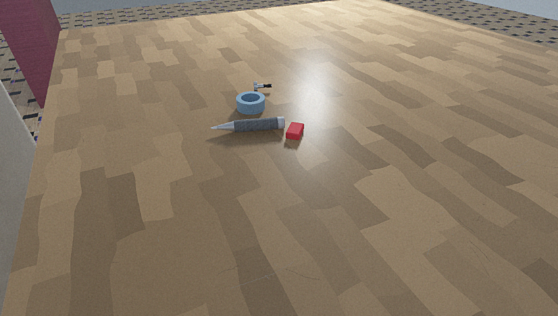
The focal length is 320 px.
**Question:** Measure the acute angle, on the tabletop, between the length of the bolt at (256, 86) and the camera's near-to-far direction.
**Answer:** Around 83 deg

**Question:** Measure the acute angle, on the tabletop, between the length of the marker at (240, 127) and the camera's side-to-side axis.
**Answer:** Around 9 deg

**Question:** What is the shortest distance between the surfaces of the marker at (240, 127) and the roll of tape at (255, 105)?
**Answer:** Around 3.8 cm

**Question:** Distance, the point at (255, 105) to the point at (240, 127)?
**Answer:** Around 6.4 cm

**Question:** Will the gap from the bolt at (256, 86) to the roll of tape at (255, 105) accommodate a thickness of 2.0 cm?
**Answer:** Yes

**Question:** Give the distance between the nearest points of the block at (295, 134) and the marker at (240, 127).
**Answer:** Around 0.7 cm

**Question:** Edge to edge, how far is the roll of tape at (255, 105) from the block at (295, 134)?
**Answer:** Around 6.8 cm

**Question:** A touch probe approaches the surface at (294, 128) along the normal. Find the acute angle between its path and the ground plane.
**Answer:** Around 90 deg

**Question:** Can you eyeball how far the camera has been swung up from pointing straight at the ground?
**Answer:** Around 53 deg

